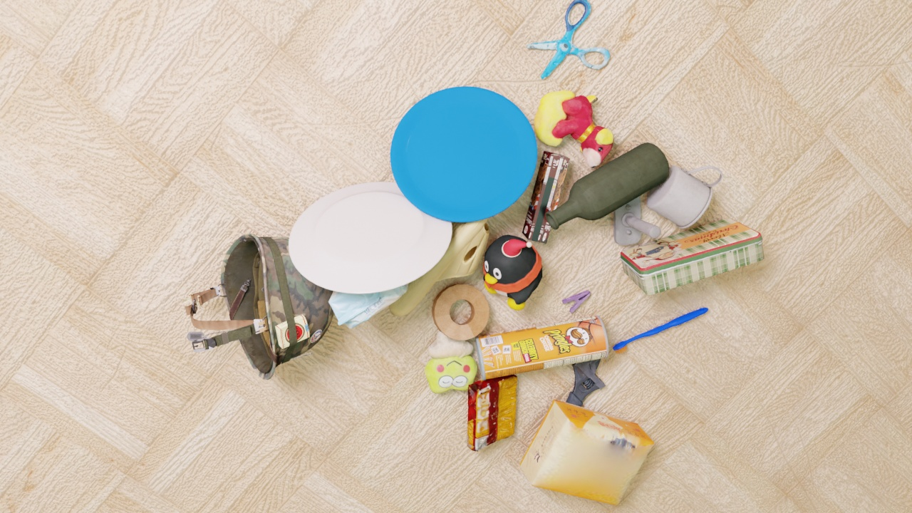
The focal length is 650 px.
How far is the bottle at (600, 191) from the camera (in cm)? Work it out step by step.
Opposite edges: (548, 222), (665, 157)
Real size ≈ 21.3 cm
Apparent size = √((665 − 548)² + (222 − 157)²) = 134 px
Distance = focal length × real size / apparent size = 650 × 21.3 / 134 = 103.3 cm
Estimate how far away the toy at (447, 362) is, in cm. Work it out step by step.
Opposite edges: (439, 331), (439, 393)
Real size ≈ 10.8 cm
Apparent size = 393 − 331 = 62 px
Distance = focal length × real size / apparent size = 650 × 10.8 / 62 = 113.2 cm
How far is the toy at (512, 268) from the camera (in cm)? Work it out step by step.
Opposite edges: (512, 235), (512, 308)
Real size ≈ 11.9 cm
Apparent size = 308 − 235 = 73 px
Distance = focal length × real size / apparent size = 650 × 11.9 / 73 = 106.0 cm
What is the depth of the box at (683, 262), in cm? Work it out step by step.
Opposite edges: (627, 275), (760, 234)
Real size ≈ 23.0 cm
Apparent size = √((760 − 627)² + (275 − 234)²) = 139 px
Distance = focal length × real size / apparent size = 650 × 23.0 / 139 = 107.6 cm
